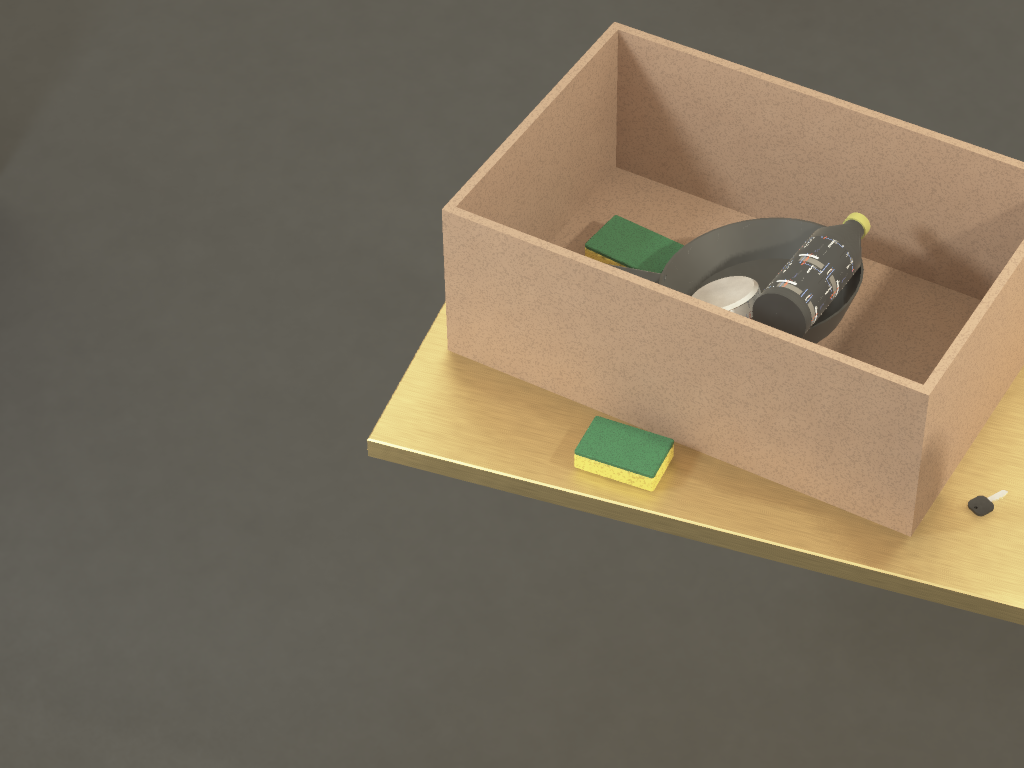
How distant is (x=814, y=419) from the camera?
3.030m

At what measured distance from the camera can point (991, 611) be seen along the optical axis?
301.4 cm

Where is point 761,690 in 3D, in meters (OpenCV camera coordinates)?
(0.335, 0.411, 3.730)

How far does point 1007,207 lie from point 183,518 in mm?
1344

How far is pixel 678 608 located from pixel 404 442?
0.781m

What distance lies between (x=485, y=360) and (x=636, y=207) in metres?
0.333

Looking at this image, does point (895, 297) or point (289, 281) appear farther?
point (289, 281)

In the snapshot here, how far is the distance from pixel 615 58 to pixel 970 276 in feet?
1.658

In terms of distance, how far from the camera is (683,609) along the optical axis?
3.834 meters

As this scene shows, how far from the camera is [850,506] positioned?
3.088 meters

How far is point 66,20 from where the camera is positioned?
4810mm

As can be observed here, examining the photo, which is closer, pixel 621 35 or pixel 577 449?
pixel 577 449

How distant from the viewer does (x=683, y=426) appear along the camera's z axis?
3152 millimetres

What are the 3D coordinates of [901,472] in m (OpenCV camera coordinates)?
(0.422, 0.096, 3.010)

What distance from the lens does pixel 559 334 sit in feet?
10.384

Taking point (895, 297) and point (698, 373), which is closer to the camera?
point (698, 373)

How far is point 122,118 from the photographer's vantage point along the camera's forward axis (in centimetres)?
461.6
